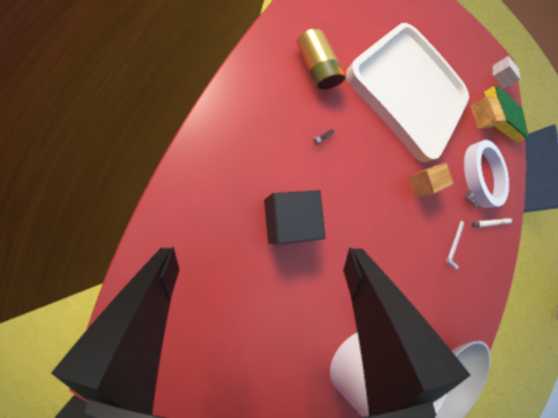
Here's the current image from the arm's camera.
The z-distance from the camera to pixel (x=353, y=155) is 26.7 centimeters.
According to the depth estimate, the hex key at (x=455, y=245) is 28.5 centimeters from the camera.
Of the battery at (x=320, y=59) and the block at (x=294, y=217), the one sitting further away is the battery.
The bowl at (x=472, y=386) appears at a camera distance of 25.7 centimeters.
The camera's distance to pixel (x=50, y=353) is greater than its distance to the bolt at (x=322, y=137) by 44.8 centimeters.
